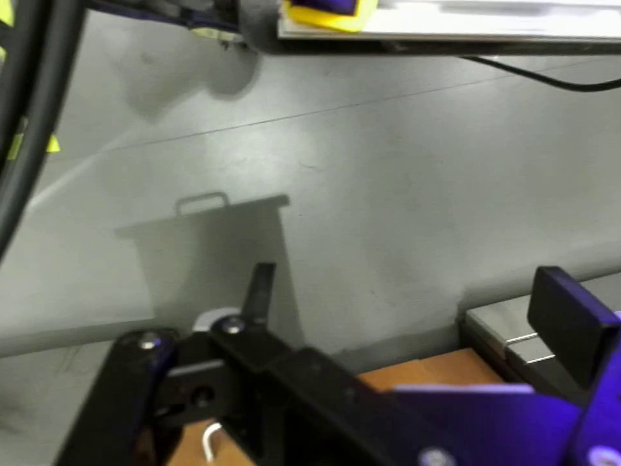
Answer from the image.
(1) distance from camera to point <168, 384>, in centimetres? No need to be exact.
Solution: Its depth is about 10cm.
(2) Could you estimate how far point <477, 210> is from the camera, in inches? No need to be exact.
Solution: I'd say 50in.
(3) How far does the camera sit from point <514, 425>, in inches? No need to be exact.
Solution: Point <514, 425> sits about 3in away.
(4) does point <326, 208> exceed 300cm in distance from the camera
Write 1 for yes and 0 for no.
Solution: 0
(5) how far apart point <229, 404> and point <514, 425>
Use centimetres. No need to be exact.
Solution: Best guess: 6cm.
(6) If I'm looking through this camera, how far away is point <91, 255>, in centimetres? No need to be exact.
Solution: I'd say 113cm.
